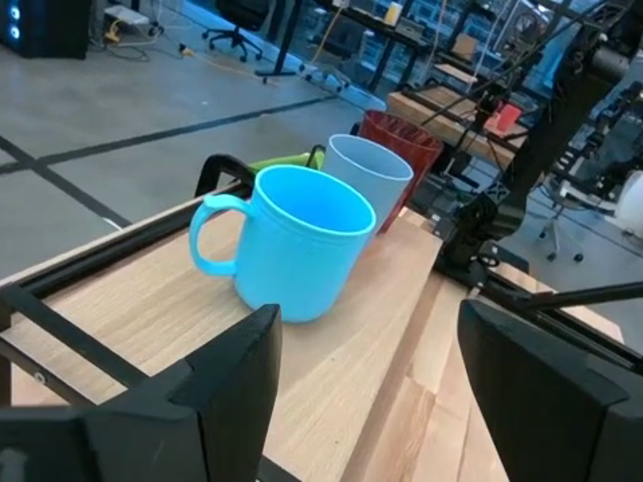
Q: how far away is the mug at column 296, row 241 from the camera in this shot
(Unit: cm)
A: 27.1 centimetres
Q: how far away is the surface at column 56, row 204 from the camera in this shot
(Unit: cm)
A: 198.9 centimetres
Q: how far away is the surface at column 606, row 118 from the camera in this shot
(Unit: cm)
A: 227.6 centimetres
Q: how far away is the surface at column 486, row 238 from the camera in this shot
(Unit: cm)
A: 75.2 centimetres
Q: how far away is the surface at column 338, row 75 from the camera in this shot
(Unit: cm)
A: 552.5 centimetres
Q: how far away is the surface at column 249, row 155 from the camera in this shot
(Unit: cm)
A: 318.3 centimetres
